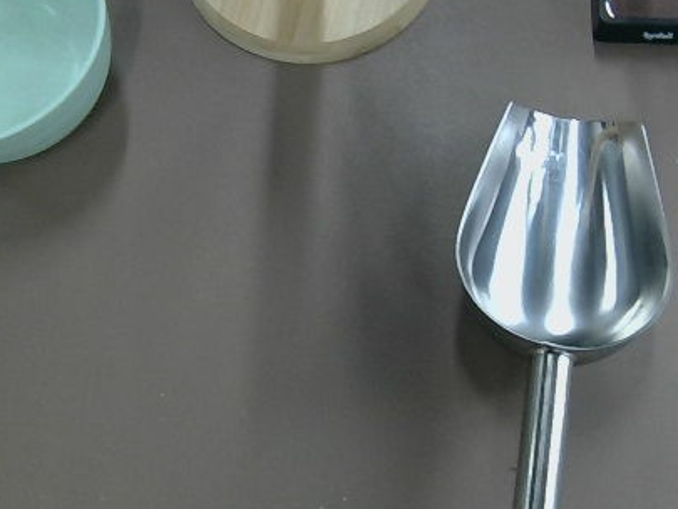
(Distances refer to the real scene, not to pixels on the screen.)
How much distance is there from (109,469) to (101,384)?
0.136 ft

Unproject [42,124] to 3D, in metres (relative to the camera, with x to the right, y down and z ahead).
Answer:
(-0.139, -0.061, 0.377)

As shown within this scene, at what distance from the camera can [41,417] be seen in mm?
375

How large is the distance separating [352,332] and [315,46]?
0.161m

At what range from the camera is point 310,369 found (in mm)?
373

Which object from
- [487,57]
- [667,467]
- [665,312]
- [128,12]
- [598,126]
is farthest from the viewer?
[128,12]

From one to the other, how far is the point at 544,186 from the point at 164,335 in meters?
0.200

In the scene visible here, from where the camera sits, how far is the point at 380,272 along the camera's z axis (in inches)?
15.28

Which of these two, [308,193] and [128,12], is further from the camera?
[128,12]

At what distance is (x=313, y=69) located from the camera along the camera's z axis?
0.434 m

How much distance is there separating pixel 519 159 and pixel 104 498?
0.253 m

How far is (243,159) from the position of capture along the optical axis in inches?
16.42

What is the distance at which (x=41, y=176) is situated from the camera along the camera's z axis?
0.422m

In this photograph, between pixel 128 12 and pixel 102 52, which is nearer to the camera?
pixel 102 52

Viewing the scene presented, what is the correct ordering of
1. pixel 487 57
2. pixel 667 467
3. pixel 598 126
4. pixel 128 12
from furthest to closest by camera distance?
pixel 128 12 > pixel 487 57 > pixel 598 126 > pixel 667 467

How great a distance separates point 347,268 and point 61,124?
15.6cm

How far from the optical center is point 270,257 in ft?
1.298

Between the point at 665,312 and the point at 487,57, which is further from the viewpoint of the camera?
the point at 487,57

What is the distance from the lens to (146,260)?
40.0cm

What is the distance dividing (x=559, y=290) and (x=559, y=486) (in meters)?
0.093

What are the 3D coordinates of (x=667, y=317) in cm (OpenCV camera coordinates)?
(16.0, 3.0, 36.8)

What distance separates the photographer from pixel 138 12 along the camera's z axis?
1.497 feet

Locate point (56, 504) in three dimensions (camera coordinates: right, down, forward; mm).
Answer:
(-130, 116, 359)
